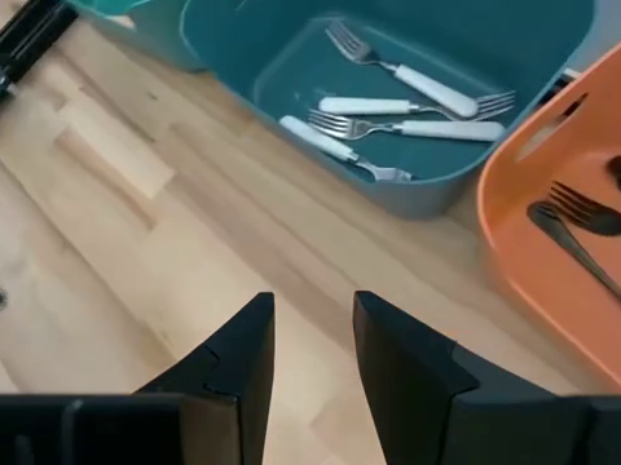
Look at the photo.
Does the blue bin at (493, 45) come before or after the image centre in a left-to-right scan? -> after
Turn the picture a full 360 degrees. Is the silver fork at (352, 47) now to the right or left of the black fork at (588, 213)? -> left
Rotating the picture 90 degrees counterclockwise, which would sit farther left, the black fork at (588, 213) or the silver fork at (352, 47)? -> the silver fork
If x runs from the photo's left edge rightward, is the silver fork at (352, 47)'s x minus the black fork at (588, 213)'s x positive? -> no
